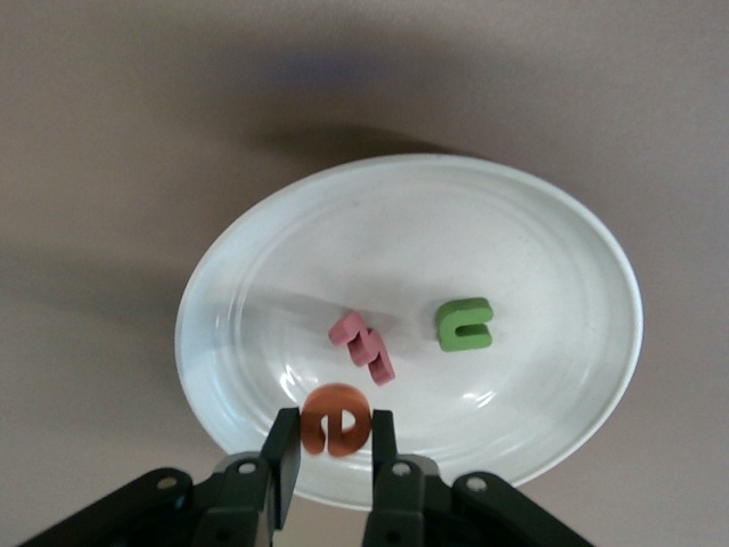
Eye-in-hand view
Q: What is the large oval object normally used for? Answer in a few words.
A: Serving or holding food
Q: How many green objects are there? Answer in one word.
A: One
Q: Need the closer of the spot at x=501, y=409 and the beige plate @ x=548, y=229 to the camera.
A: the beige plate @ x=548, y=229
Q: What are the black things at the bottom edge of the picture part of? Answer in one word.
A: Gripper
